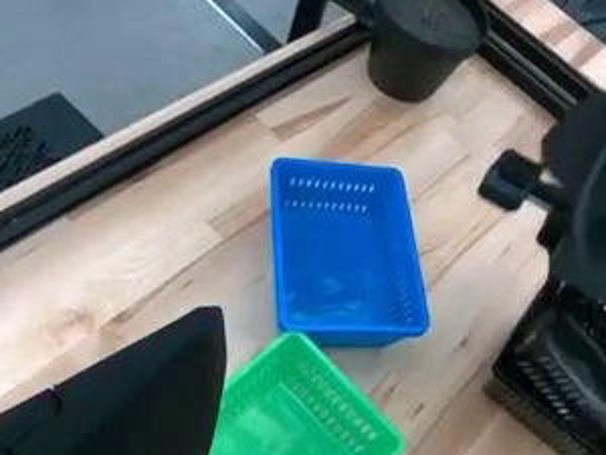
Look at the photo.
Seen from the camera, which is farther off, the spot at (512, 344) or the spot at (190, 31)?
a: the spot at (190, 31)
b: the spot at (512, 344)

a: the spot at (190, 31)

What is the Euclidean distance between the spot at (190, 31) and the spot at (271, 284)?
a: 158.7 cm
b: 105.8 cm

a: 158.7 cm

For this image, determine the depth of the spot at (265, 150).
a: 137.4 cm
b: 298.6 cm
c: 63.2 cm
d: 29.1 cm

c: 63.2 cm

